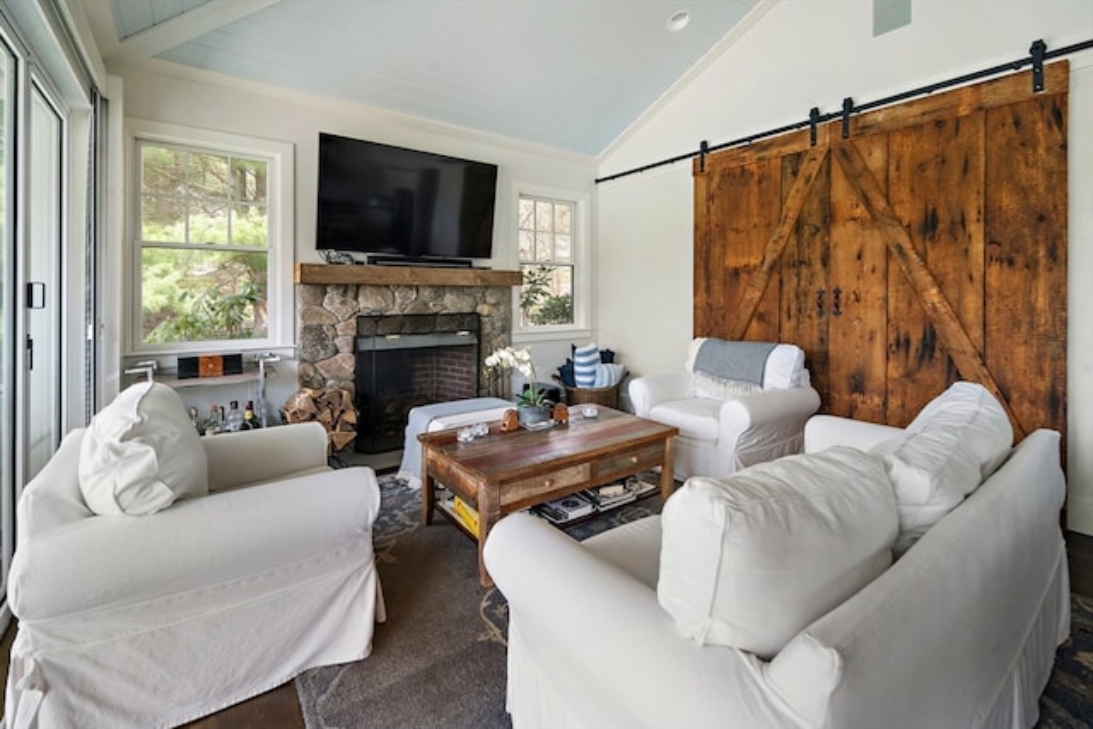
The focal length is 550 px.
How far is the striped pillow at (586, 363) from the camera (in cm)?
486.3
